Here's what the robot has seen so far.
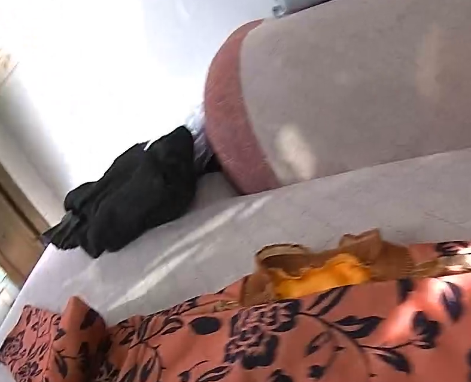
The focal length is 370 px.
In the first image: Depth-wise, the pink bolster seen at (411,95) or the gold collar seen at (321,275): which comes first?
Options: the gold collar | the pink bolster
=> the gold collar
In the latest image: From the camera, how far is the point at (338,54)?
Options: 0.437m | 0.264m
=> 0.437m
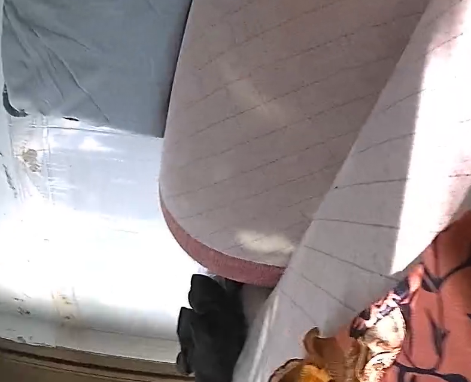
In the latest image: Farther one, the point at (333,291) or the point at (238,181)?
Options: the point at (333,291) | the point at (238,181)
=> the point at (238,181)
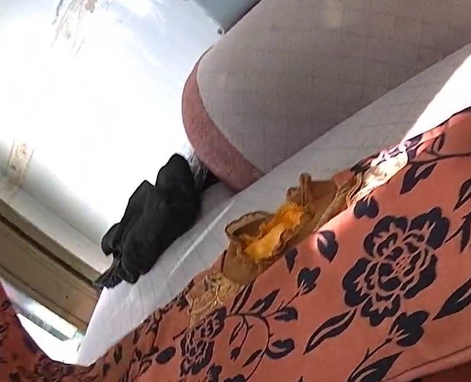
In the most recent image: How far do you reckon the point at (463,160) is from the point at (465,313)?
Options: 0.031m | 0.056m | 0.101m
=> 0.101m
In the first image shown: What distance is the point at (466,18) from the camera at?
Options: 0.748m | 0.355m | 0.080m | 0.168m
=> 0.355m
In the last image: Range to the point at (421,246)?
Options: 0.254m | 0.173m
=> 0.173m
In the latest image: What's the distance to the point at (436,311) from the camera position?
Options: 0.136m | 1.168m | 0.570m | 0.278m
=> 0.136m
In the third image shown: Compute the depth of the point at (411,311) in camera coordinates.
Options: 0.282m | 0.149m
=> 0.149m
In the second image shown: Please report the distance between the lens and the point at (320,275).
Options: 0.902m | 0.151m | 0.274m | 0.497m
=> 0.274m
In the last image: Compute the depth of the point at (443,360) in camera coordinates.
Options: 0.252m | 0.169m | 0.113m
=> 0.113m
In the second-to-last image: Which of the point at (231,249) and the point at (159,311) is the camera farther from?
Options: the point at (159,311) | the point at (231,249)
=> the point at (159,311)
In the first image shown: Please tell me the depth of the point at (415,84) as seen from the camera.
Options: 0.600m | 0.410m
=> 0.410m
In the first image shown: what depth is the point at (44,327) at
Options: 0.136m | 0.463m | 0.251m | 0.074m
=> 0.463m
